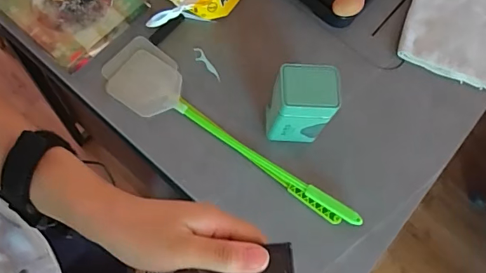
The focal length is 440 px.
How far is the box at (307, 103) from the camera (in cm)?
71.9
